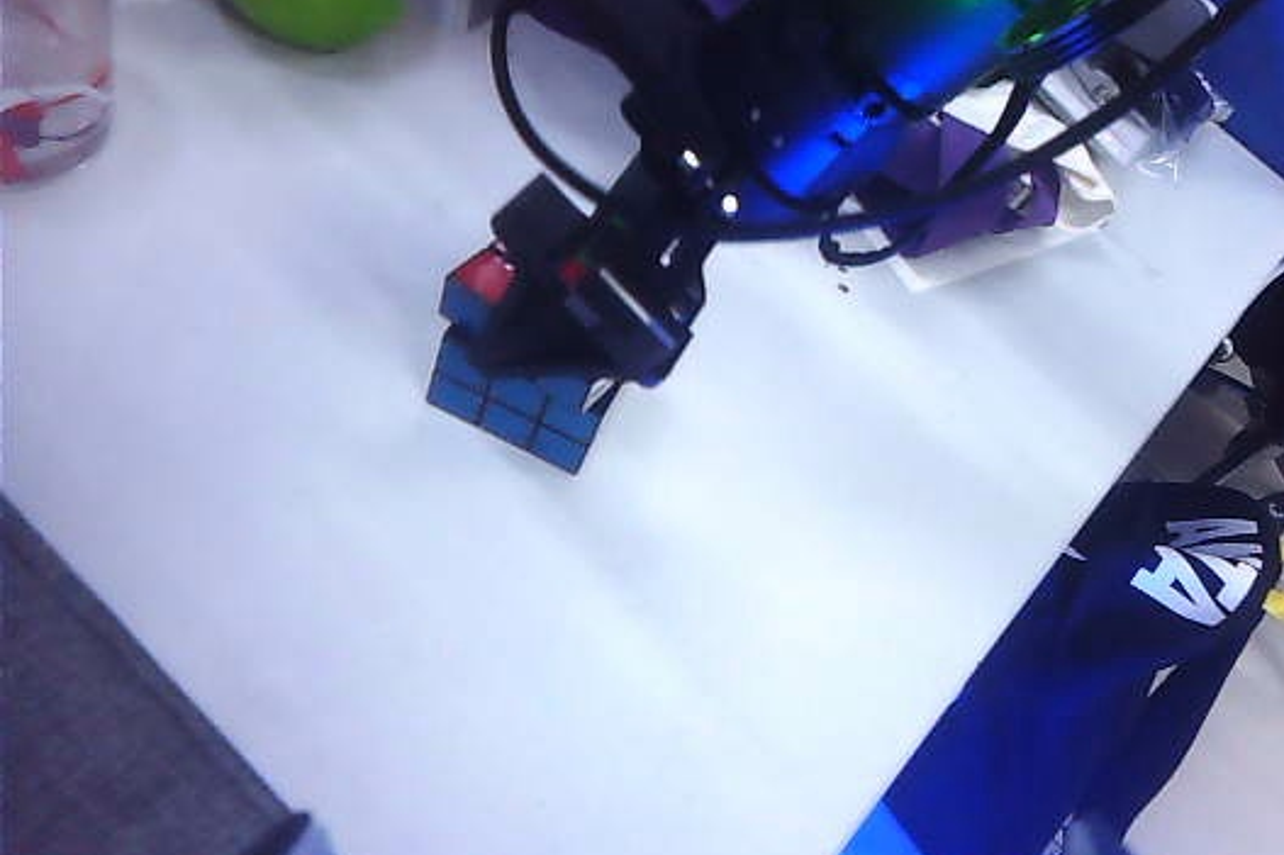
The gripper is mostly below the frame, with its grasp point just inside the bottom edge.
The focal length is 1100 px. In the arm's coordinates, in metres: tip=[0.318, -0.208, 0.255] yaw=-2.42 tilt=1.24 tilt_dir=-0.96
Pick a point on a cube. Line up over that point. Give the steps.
Cube: pixel (515, 386)
Where the gripper would land: below the picture
Offset right in the picture ≈ -0.026 m
Offset up in the picture ≈ 0.205 m
Picture right, in the arm's axes = (cos(yaw), sin(yaw)) = (cos(-2.42), sin(-2.42)) = (-0.751, -0.661)
Picture up, in the arm's axes = (-sin(yaw), cos(yaw)) = (0.661, -0.751)
Move = offset right · picture right + offset up · picture up = -0.026 · (-0.751, -0.661) + 0.205 · (0.661, -0.751) = (0.155, -0.137) m
Goal = tip + move = (0.318, -0.208) + (0.155, -0.137) = (0.473, -0.345) m
Length of the move = √(0.155² + (-0.137)²) = 0.207 m
Lined up before the move (within 0.02 m)? 0.207 ≥ 0.02, so no
